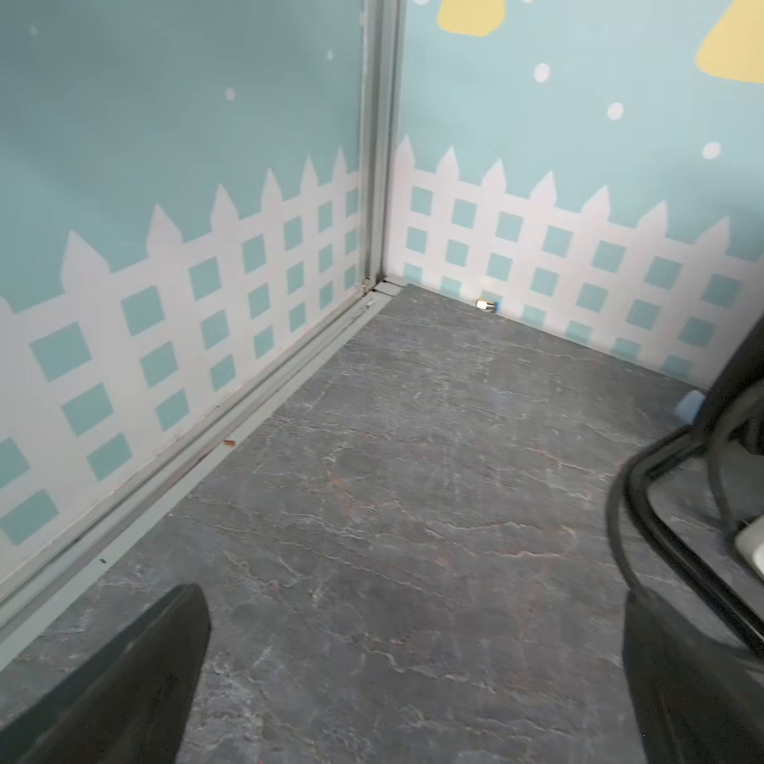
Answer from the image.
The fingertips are 17.7 centimetres off the floor.
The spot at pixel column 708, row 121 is 22.5 centimetres above the floor.
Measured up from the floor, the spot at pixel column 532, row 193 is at 12.9 centimetres.
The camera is 27.5 centimetres above the floor.
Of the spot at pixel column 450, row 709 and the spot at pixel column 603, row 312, the spot at pixel column 603, row 312 is higher.
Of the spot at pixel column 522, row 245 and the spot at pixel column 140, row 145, the spot at pixel column 140, row 145 is higher.
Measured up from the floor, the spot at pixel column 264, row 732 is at 0.0 centimetres.
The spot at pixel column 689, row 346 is 2.1 centimetres above the floor.
